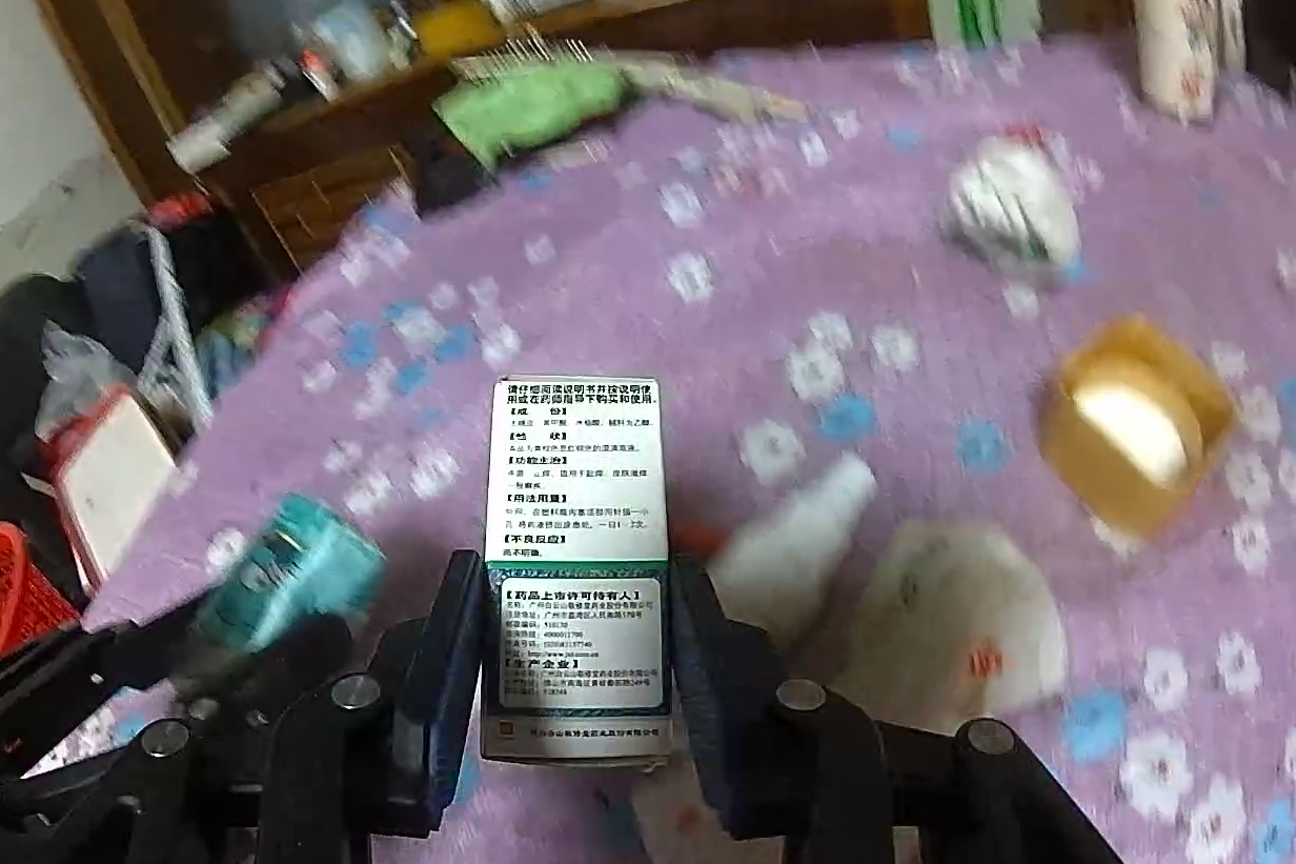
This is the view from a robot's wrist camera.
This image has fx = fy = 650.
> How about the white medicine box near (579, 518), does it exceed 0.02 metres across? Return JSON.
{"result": true}
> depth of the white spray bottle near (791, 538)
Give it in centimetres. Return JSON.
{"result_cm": 17.1}
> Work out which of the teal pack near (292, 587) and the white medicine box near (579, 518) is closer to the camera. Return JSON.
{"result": "white medicine box"}
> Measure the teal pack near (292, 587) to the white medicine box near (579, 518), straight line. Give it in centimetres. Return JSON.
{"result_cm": 8.4}
